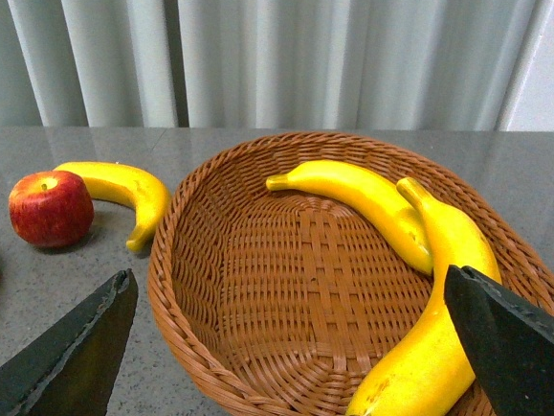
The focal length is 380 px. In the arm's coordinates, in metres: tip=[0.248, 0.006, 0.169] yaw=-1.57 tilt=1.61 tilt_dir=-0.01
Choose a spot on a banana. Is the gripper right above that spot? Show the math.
Banana: pixel (129, 186)
Where the gripper would land: below the image
Offset right in the image ~ -0.134 m
Offset up in the image ~ 0.271 m
Image right, in the arm's axes = (cos(yaw), sin(yaw)) = (cos(-1.57), sin(-1.57)) = (0.001, -1.000)
Image up, in the arm's axes = (-sin(yaw), cos(yaw)) = (1.000, 0.001)
Move = offset right * image right + offset up * image up = -0.134 * (0.001, -1.000) + 0.271 * (1.000, 0.001) = (0.271, 0.134) m
Target = tip + move = (0.248, 0.006) + (0.271, 0.134) = (0.519, 0.140) m
Length of the move = sqrt(0.271**2 + 0.134**2) = 0.302 m
Lined up (within 0.02 m)? 0.302 >= 0.02, so no
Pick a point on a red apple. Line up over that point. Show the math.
Red apple: pixel (51, 201)
Where the gripper would land: below the image
Offset right in the image ~ -0.183 m
Offset up in the image ~ 0.211 m
Image right, in the arm's axes = (cos(yaw), sin(yaw)) = (cos(-1.57), sin(-1.57)) = (0.001, -1.000)
Image up, in the arm's axes = (-sin(yaw), cos(yaw)) = (1.000, 0.001)
Move = offset right * image right + offset up * image up = -0.183 * (0.001, -1.000) + 0.211 * (1.000, 0.001) = (0.211, 0.183) m
Target = tip + move = (0.248, 0.006) + (0.211, 0.183) = (0.459, 0.189) m
Length of the move = sqrt(0.211**2 + 0.183**2) = 0.279 m
Lined up before the move (within 0.02 m)? 0.279 >= 0.02, so no
